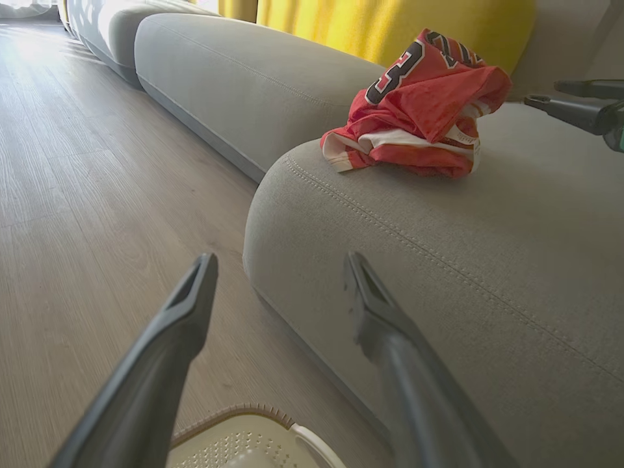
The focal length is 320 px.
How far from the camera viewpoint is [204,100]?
3.176 feet

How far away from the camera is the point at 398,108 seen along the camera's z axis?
1.199 ft

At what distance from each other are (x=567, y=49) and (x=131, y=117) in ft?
5.260

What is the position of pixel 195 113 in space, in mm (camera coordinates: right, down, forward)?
(-393, -406, 1028)

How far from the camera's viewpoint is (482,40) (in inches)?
37.88

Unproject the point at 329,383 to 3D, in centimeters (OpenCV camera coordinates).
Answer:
(2.8, 25.4, 54.8)

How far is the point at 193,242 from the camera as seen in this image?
0.741 meters

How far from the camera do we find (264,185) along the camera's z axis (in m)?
0.471

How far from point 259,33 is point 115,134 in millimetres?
630

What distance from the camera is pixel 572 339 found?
0.277 metres

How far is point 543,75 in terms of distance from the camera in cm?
112.5

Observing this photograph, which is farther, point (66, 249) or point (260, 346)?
point (66, 249)

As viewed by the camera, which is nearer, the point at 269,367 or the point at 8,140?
the point at 269,367

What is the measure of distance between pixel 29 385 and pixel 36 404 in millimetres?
36

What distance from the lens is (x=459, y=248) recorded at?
329 millimetres

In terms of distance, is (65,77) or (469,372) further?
(65,77)

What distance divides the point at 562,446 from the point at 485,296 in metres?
0.134
